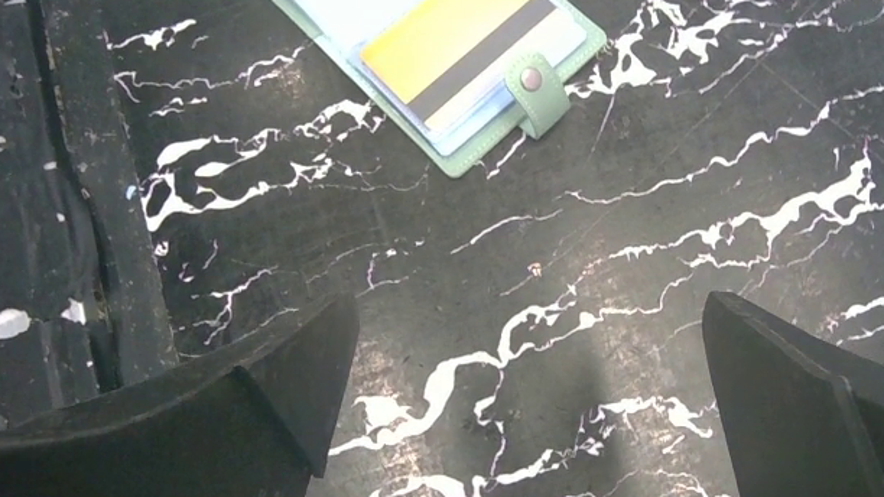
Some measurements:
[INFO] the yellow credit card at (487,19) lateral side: left
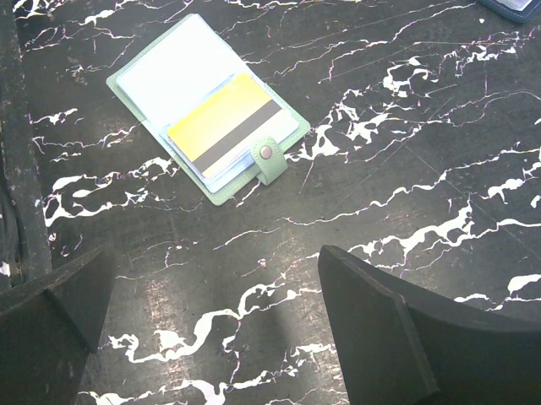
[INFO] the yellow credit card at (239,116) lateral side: right
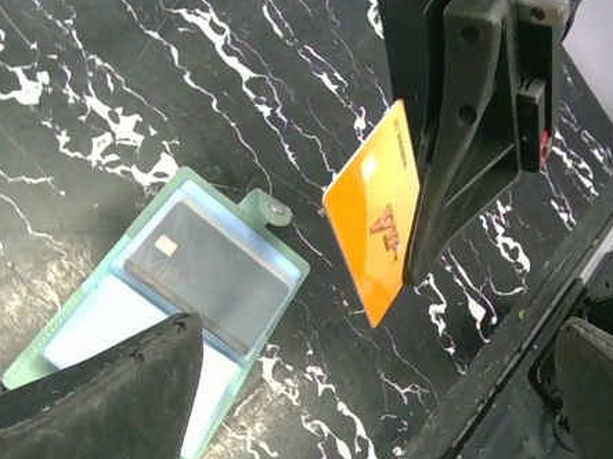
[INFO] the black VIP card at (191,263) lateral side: left
